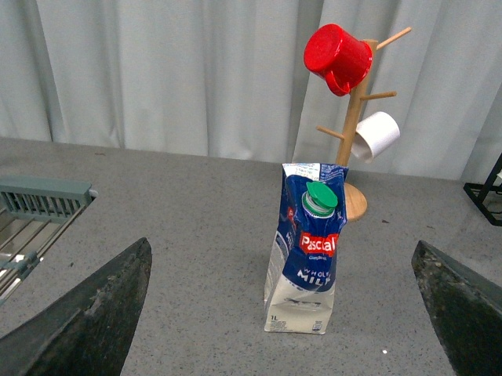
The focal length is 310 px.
- Which direction and how far sideways to align the fingertips with the red cup at (338, 57) in centimetres? Reply in plain English.
- That's 10.5 centimeters to the right.
- Forward distance along the gripper's pointing direction, fingertips to the red cup at (338, 57) in centimetres? Reply in plain English.
- About 36.1 centimeters along the axis.
